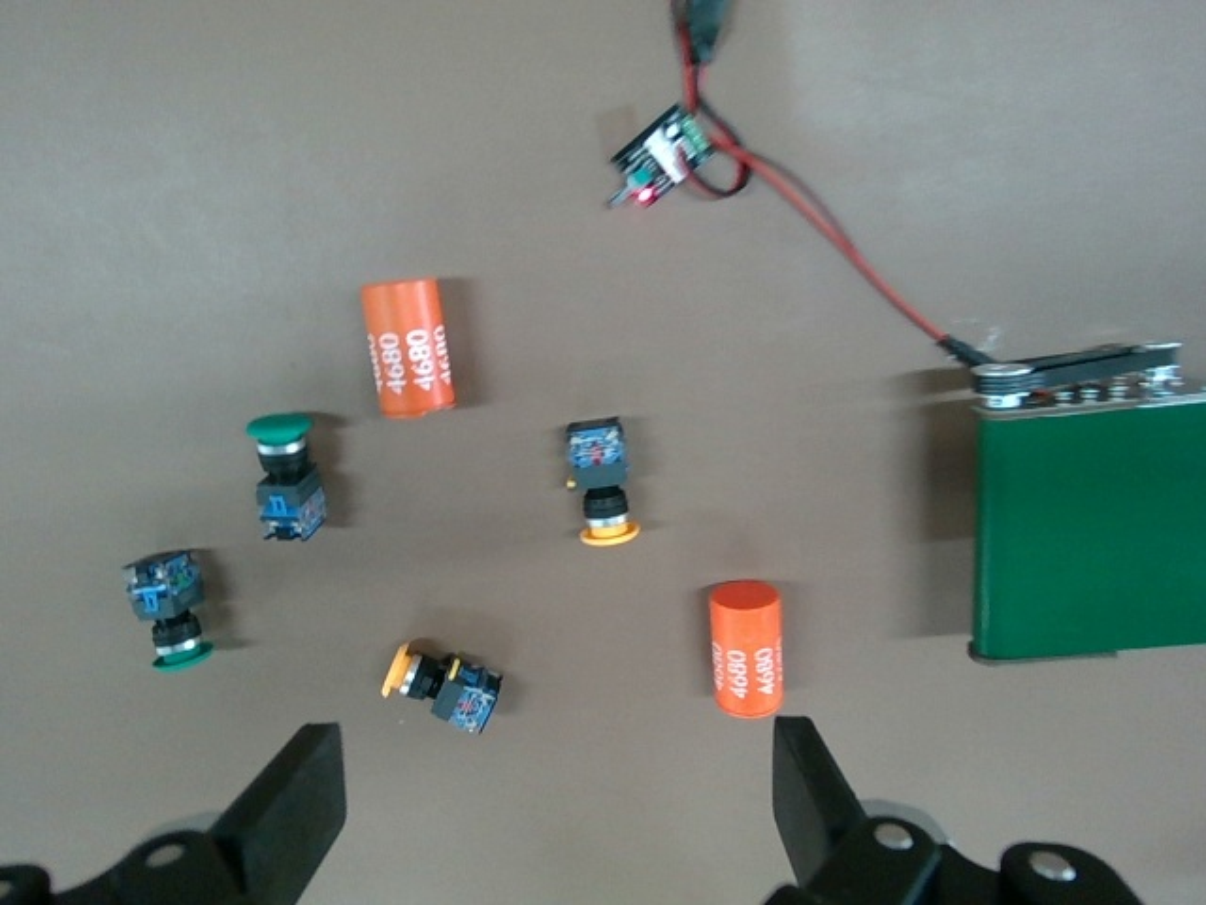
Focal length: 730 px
How wide is the orange cylinder located at (404, 315), for grasping purposes?
Answer: Just about 1.8 in.
How long is the orange cylinder located at (404, 315) from one end to the other?
Answer: I make the orange cylinder located at (404, 315) about 3.1 in.
depth from camera for the orange cylinder located at (404, 315)
Answer: Roughly 16.8 in from the viewpoint.
In this picture, how far from the camera is the green button located at (287, 428)?
Answer: 18.1 in from the camera.
